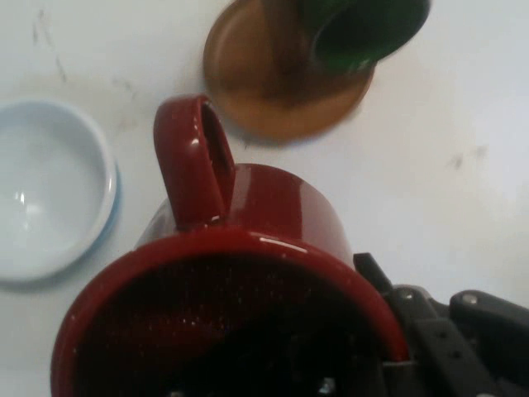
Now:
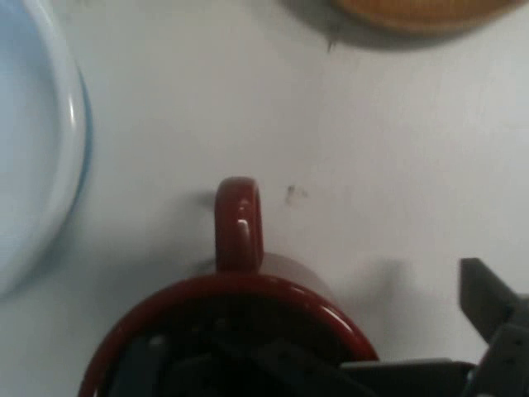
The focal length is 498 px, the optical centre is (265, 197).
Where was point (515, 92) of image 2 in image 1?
[344, 164]
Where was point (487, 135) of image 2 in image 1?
[330, 187]
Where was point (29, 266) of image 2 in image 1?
[85, 250]
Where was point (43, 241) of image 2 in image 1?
[93, 238]
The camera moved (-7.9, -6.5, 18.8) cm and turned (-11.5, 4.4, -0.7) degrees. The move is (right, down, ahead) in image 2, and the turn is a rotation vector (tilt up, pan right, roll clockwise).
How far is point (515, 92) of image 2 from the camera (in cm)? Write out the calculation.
Match in image 1: (344, 164)
Lens distortion: small
Without the rotation = (344, 164) rotated by (11.5, -4.4, 0.7) degrees = (308, 62)
Shift in x = 308 - 515 = -207 px
Pixels from centre = 308 - 265 = 43 px
Depth = (focal length * move right - pixels from centre * move ahead) / shift = (498 * (-7.9) - 43 * 18.8) / (-207) = (-3934.2 - 808.4) / (-207) = -4742.6 / (-207) = 22.9 cm
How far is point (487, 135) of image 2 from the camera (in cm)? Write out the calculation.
Match in image 1: (330, 187)
Lens distortion: small
Without the rotation = (330, 187) rotated by (11.5, -4.4, 0.7) degrees = (293, 86)
Shift in x = 293 - 487 = -194 px
Pixels from centre = 293 - 265 = 28 px
Depth = (focal length * move right - pixels from centre * move ahead) / shift = (498 * (-7.9) - 28 * 18.8) / (-194) = (-3934.2 - 526.4) / (-194) = -4460.6 / (-194) = 23.0 cm
